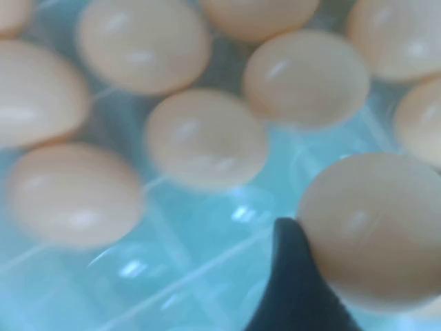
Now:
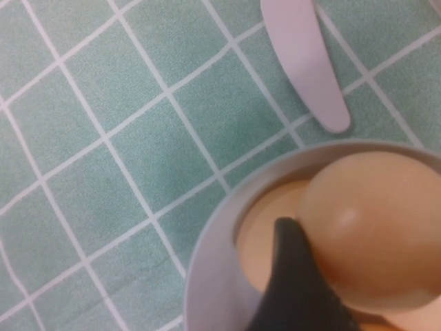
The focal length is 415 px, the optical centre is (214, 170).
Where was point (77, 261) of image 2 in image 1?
out of view
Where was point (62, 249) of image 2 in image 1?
out of view
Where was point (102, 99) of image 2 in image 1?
out of view
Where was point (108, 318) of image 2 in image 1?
out of view
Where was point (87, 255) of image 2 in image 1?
out of view
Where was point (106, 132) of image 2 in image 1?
out of view
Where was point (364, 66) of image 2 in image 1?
out of view
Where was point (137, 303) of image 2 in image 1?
out of view
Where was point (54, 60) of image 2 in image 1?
out of view
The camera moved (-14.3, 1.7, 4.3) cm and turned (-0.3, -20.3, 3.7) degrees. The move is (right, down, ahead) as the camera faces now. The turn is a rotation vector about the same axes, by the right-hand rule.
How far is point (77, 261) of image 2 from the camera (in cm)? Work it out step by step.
Same point in image 1: out of view, so can't triangulate
Depth: about 20.7 cm
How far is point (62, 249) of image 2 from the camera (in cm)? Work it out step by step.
Same point in image 1: out of view, so can't triangulate
Depth: about 20.9 cm
